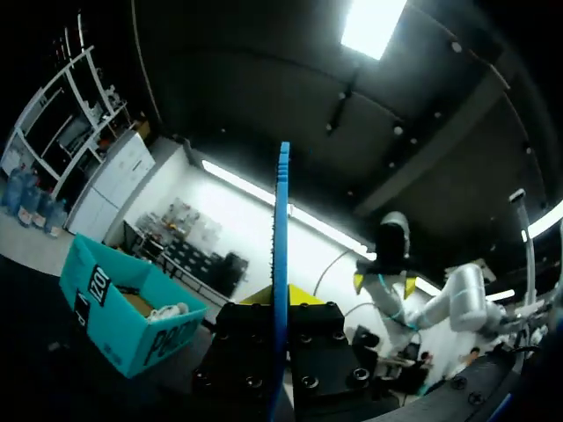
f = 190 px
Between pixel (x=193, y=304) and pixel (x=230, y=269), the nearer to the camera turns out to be pixel (x=193, y=304).
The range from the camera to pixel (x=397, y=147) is 6.8 feet.
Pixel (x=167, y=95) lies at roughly 8.8 feet from the camera.
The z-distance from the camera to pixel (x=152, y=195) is 9.7 feet.
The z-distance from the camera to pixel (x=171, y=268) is 9.1 feet.
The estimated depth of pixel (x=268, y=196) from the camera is 10.3 feet.
